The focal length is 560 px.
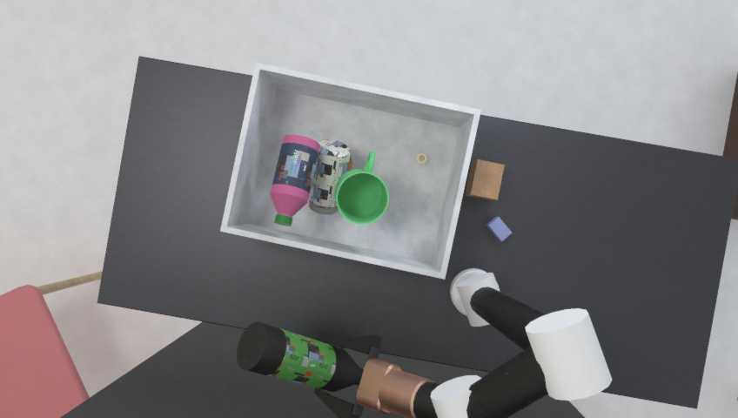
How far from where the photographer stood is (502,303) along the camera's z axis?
85.6 centimetres

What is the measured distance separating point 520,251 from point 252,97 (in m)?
0.61

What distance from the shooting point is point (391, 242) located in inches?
45.06

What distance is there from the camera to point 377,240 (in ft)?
3.76

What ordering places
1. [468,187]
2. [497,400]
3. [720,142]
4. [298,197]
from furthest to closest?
[720,142] > [468,187] > [298,197] > [497,400]

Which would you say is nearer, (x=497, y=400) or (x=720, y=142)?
(x=497, y=400)

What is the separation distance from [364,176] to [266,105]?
0.24 meters

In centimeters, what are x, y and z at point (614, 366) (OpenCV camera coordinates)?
(50.0, 31.9, 114.4)

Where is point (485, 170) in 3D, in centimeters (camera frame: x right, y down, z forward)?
(22.2, -7.4, 107.4)

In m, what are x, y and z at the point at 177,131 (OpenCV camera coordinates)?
(-0.391, -0.157, 1.151)

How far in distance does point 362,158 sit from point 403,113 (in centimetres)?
12.2

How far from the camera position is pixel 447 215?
1.04m

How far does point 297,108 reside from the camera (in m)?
1.15

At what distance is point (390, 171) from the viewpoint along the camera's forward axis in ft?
3.75

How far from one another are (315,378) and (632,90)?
1674 millimetres

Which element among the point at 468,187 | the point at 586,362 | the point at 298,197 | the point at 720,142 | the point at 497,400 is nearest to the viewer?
the point at 586,362

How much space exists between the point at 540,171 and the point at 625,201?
18.3 cm

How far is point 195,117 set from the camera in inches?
45.29

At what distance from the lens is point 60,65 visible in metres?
2.06

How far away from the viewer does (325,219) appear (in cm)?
114.6

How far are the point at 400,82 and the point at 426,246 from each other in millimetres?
1049

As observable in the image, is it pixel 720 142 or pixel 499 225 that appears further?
pixel 720 142
